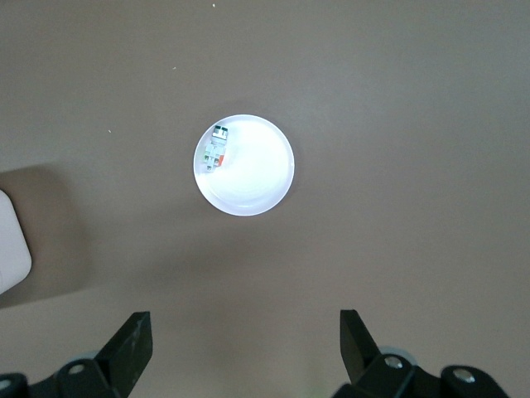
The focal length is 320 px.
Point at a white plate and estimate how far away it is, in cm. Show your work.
Location: (252, 178)
Opposite edges: (243, 114), (243, 215)
Size in the image = 215 - 114 = 101 px
Actual size ~ 18.4 cm
Depth = focal length * actual size / size in the image = 320 * 18.4 / 101 = 58.3 cm
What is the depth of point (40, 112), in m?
0.58
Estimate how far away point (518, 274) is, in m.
0.64
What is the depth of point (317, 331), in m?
0.65
